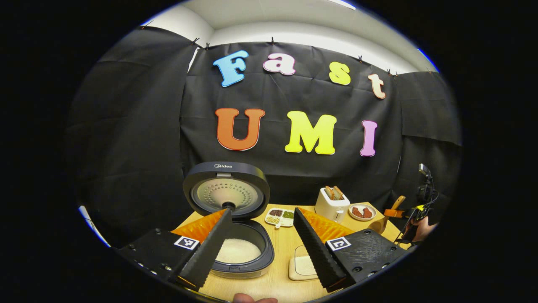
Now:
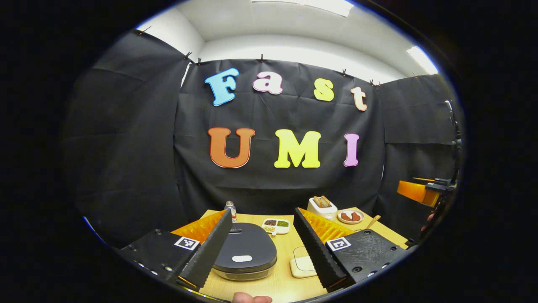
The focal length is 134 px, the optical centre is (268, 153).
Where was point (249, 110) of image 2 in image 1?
[259, 90]
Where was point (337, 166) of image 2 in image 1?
[352, 155]
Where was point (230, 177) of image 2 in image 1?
[237, 160]
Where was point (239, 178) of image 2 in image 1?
[247, 161]
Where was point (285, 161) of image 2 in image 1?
[297, 145]
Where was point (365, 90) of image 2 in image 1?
[383, 78]
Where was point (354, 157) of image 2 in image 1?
[371, 147]
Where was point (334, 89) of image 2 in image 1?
[350, 74]
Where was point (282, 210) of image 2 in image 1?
[291, 199]
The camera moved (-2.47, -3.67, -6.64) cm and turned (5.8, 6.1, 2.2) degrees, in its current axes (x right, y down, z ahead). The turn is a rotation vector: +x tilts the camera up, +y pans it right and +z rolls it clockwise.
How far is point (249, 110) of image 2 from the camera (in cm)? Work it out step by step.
In image 1: (259, 90)
Lens distortion: too large to triangulate
Estimated depth ≈ 89.0 cm
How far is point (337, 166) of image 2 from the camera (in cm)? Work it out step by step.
In image 1: (352, 155)
Lens distortion: too large to triangulate
Estimated depth ≈ 91.3 cm
